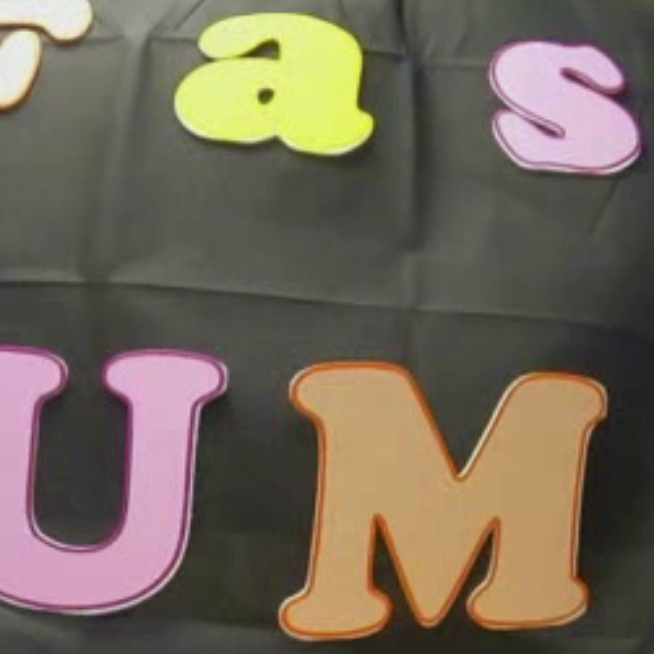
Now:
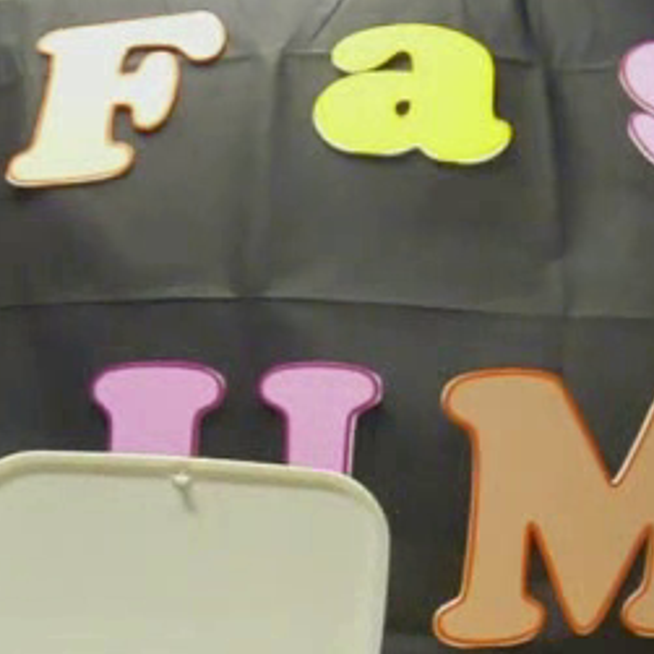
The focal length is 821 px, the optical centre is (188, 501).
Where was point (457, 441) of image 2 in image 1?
[303, 433]
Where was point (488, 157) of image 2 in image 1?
[349, 149]
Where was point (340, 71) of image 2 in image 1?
[205, 57]
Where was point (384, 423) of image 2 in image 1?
[229, 413]
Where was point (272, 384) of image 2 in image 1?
[116, 372]
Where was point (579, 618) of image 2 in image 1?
[424, 611]
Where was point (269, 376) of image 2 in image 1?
[114, 364]
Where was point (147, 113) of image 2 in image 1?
[4, 92]
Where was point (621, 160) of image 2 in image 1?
[483, 157]
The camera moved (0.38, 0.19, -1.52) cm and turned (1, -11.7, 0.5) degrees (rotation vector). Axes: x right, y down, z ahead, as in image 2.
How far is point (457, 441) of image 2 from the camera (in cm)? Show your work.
Match in image 1: (303, 433)
Lens distortion: too large to triangulate
Depth ≈ 78.0 cm
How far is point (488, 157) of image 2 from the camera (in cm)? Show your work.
Match in image 1: (349, 149)
Lens distortion: too large to triangulate
Depth ≈ 80.1 cm
